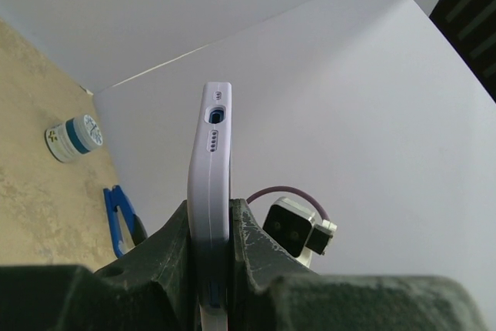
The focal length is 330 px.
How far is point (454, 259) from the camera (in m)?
0.708
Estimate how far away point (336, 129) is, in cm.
81.6
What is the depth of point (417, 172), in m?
0.766
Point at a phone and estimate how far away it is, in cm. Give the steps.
Position in the image: (208, 194)
Endpoints: (187, 206), (228, 206)
Size in pixels = 228 − 187 = 41 px
True size ≈ 1.2 cm
Depth = focal length × true size ÷ size in pixels = 330 × 1.2 ÷ 41 = 9.7 cm
